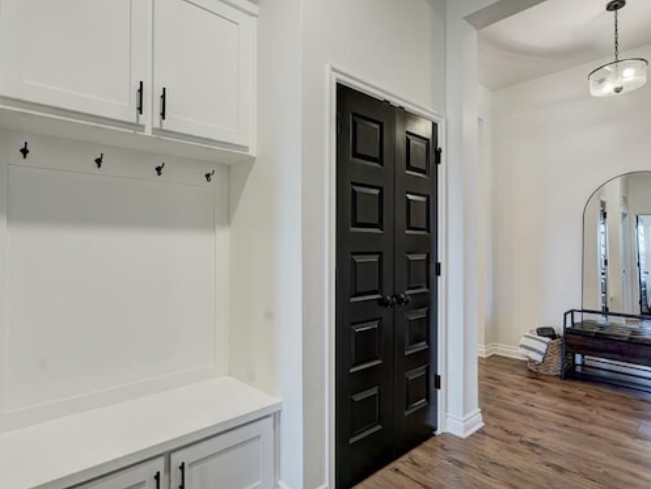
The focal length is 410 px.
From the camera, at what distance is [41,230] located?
176 cm

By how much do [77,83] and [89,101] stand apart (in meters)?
0.07

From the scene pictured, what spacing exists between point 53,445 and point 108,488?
0.29m

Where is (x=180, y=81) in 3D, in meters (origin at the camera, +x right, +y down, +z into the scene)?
(-0.64, -0.72, 1.82)

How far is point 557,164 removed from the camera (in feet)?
13.4

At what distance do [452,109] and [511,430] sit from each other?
7.17 ft

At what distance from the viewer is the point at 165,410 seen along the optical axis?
1.86m

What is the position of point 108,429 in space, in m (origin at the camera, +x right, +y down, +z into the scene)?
(-0.88, 0.75, 1.69)

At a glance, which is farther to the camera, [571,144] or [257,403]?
[571,144]

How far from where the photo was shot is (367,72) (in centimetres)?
216

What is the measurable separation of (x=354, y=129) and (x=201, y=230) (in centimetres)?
98

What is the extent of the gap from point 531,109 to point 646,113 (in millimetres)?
1040

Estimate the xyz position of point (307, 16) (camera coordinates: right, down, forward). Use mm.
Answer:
(-82, -1052, 1881)

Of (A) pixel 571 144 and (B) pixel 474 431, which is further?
(A) pixel 571 144

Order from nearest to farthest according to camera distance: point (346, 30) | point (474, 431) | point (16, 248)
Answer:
point (16, 248) → point (346, 30) → point (474, 431)

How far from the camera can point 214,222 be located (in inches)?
89.5

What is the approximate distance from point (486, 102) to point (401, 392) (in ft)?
11.7

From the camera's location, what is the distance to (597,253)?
3.79 m

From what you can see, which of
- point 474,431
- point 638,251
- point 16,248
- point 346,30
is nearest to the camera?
point 16,248

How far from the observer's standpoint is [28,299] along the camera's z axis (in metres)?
1.72

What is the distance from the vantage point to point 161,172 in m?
2.08

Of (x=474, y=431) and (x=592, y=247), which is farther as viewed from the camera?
(x=592, y=247)

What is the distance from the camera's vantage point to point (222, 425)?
5.72ft
